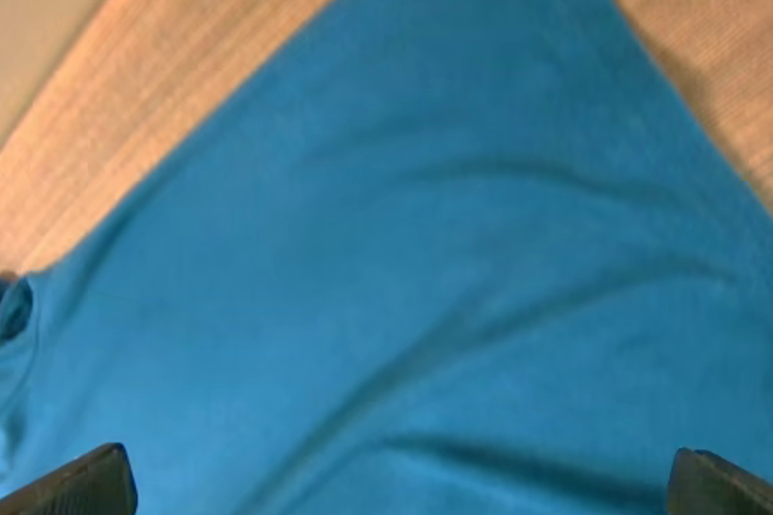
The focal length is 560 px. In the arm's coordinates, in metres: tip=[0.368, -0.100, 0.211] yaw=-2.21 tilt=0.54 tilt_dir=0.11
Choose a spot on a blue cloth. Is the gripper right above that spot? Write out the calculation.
Blue cloth: pixel (439, 295)
Spot straight below the gripper: (571, 320)
Gap right in the image ≈ -0.076 m
Gap up in the image ≈ 0.011 m
Image right, in the arm's axes = (cos(yaw), sin(yaw)) = (cos(-2.21), sin(-2.21)) = (-0.597, -0.803)
Image up, in the arm's axes = (-sin(yaw), cos(yaw)) = (0.803, -0.597)
Move = gap right × image right + gap up × image up = -0.076 × (-0.597, -0.803) + 0.011 × (0.803, -0.597) = (0.054, 0.054) m
New position = tip + move = (0.368, -0.100) + (0.054, 0.054) = (0.422, -0.046) m
Length of the move = √(0.054² + 0.054²) = 0.076 m
Lined up (within 0.02 m)? 0.076 ≥ 0.02, so no
